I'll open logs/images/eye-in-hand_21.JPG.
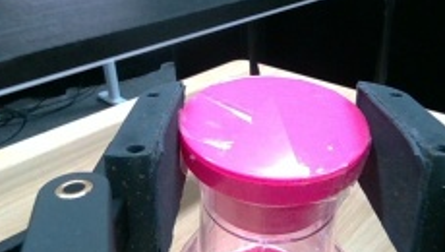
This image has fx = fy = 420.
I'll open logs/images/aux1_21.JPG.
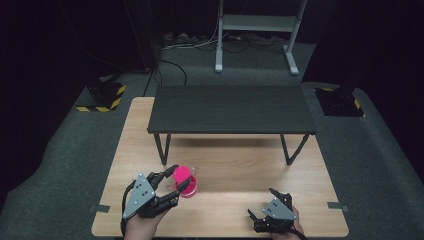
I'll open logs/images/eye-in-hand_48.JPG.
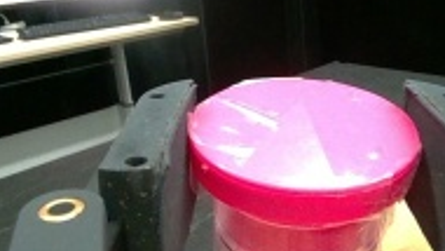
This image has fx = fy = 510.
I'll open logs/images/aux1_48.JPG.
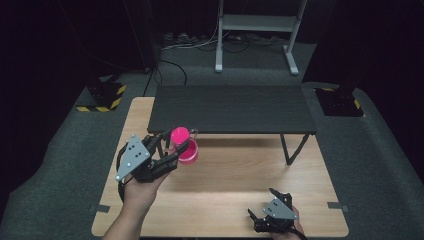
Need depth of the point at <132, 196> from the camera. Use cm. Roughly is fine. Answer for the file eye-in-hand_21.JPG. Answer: 7 centimeters
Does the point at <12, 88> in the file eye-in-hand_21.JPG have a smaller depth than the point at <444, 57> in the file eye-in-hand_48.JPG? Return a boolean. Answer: true
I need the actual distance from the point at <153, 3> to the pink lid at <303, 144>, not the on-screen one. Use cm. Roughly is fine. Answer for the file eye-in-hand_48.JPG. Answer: 223 centimeters
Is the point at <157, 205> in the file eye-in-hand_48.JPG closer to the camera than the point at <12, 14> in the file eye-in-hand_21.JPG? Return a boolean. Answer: true
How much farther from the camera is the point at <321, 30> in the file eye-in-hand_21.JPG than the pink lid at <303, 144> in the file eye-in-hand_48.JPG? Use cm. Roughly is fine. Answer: 139 centimeters
